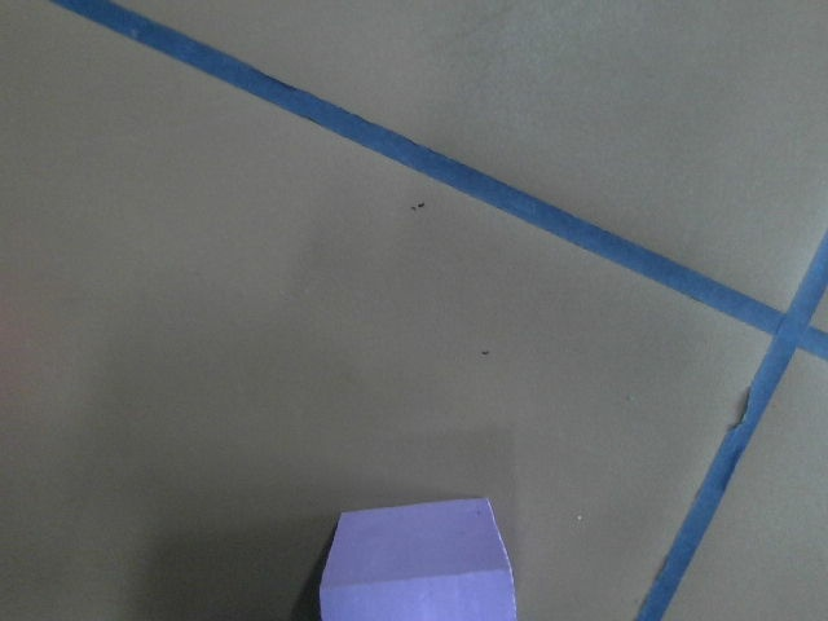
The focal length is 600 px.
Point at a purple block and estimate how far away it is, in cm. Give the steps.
Location: (430, 562)
Endpoints: (327, 559), (507, 559)
Size in the image = 507 - 327 = 180 px
True size ≈ 6.1 cm
Distance from the camera = focal length * true size / size in the image = 600 * 6.1 / 180 = 20.3 cm
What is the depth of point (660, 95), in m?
0.234
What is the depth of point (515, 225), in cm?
23.6
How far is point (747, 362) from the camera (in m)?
0.241
